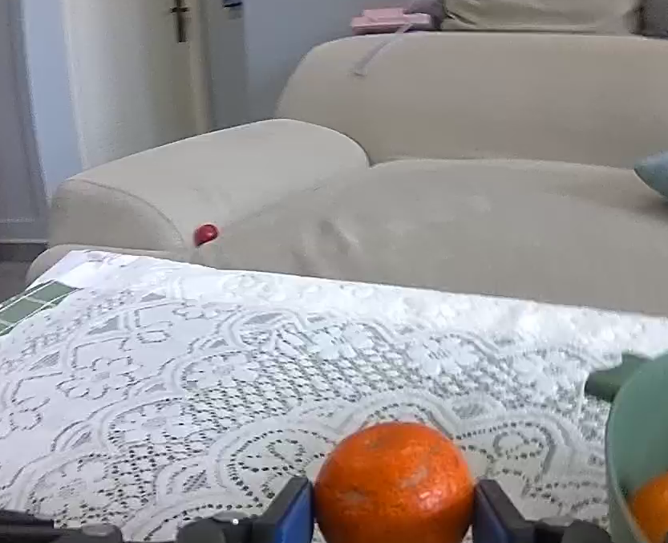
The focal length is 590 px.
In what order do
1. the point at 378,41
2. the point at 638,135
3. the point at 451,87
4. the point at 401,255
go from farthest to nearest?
the point at 378,41 > the point at 451,87 > the point at 638,135 > the point at 401,255

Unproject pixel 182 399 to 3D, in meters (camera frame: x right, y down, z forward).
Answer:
(-0.101, 0.082, 0.382)

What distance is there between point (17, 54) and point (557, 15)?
197.3 cm

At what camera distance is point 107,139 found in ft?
8.282

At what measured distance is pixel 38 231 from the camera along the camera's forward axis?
90.21 inches

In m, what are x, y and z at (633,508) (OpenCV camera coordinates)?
(0.100, 0.078, 0.173)

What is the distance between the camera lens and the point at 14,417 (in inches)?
14.79

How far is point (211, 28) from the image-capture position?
2870mm

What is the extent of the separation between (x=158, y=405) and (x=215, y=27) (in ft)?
9.373

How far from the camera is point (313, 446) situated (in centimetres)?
32.1

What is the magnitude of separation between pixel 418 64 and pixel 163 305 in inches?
35.62

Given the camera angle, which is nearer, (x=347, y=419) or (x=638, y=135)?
(x=347, y=419)

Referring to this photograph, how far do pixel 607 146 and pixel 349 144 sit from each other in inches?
20.72

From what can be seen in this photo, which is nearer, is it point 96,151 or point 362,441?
point 362,441

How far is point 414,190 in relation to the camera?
835 mm

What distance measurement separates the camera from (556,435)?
30.4 centimetres

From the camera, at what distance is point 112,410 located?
0.374 meters
